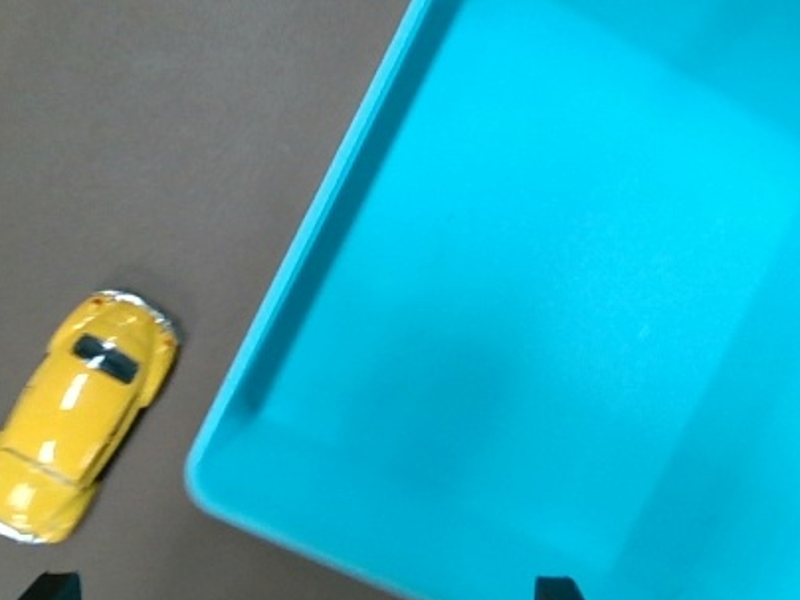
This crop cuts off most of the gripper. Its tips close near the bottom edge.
The gripper's vertical error to the teal bin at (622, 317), expressed in its own frame, is 4.1 centimetres up.
The yellow beetle car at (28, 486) lies to the gripper's left.
The side of the gripper that the teal bin is on is the right.
The approach-axis offset between the TCP and the teal bin is 18.5 centimetres.
